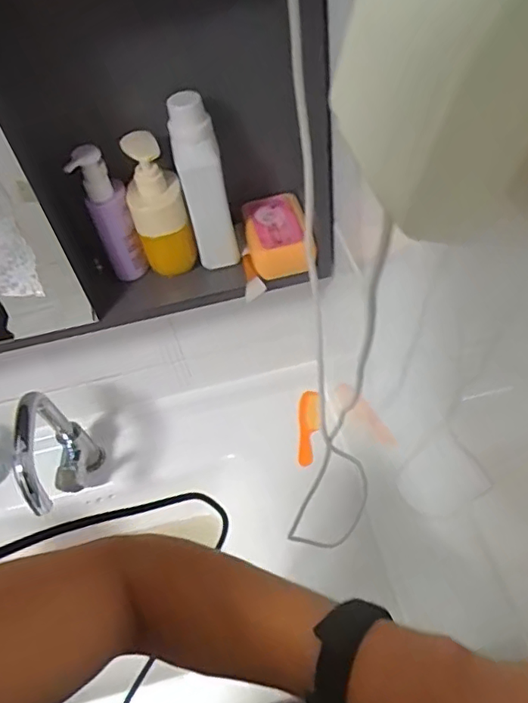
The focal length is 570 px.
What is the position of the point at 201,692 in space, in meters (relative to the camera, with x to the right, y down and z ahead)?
(-0.077, 0.420, 0.700)

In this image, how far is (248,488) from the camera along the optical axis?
35.64 inches

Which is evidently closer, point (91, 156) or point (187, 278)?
point (91, 156)

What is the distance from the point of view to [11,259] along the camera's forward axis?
21.09 inches

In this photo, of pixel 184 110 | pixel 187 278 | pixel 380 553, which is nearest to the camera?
pixel 184 110

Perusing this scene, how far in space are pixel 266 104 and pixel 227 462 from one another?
20.98 inches

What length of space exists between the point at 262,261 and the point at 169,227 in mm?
111

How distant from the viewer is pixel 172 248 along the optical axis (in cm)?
64.3

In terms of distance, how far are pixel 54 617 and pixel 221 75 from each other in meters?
0.500

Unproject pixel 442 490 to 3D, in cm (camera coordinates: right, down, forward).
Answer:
(21.8, 17.0, 68.9)

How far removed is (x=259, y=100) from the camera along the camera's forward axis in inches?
26.25

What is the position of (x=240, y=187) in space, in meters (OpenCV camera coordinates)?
(-0.034, -0.243, 0.844)

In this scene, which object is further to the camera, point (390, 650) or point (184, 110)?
point (184, 110)

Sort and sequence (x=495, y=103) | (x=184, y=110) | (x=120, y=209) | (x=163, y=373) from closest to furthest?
(x=495, y=103) < (x=184, y=110) < (x=120, y=209) < (x=163, y=373)

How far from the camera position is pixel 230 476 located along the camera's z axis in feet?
2.988

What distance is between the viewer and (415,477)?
680mm

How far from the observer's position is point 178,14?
417 millimetres

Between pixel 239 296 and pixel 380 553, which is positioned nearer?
pixel 239 296

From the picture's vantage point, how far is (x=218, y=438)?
0.927 meters

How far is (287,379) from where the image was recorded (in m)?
0.951

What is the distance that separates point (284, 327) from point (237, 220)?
0.215 meters

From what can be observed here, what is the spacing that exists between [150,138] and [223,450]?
1.716 ft

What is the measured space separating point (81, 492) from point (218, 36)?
2.268ft
